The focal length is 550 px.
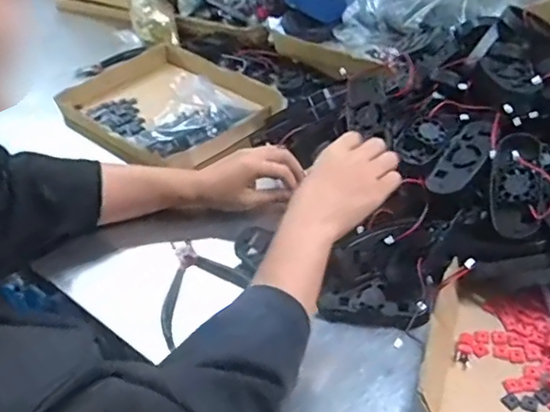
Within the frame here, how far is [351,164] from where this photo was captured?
1.838 ft

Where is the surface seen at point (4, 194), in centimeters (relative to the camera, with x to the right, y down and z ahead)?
(-30.3, -1.1, 66.1)

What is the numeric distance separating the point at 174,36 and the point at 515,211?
0.875 meters

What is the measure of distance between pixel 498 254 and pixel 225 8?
0.822m

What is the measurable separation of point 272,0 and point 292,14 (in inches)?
3.33

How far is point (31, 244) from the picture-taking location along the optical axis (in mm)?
685

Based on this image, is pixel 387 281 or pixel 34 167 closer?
pixel 387 281

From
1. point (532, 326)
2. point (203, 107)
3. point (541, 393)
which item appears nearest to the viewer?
point (541, 393)

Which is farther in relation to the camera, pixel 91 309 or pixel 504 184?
pixel 91 309

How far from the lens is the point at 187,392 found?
0.397 meters

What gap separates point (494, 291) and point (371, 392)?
6.77 inches

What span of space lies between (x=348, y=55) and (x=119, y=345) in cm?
58.9

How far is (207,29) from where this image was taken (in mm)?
1162

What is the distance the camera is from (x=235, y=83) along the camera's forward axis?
0.972 m

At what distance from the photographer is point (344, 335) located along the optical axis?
53.4cm

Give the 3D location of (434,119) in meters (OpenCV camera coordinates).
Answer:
(0.189, -0.102, 0.638)

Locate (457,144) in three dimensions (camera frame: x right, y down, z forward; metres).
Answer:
(0.205, -0.069, 0.602)

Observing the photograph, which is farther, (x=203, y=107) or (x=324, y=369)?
(x=203, y=107)

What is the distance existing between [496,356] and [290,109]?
0.478m

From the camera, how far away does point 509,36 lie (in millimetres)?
690

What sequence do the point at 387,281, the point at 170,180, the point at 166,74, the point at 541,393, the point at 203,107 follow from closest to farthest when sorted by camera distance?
the point at 541,393
the point at 387,281
the point at 170,180
the point at 203,107
the point at 166,74

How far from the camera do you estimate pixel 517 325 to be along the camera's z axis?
0.515m

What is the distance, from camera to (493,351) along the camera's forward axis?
1.631 ft
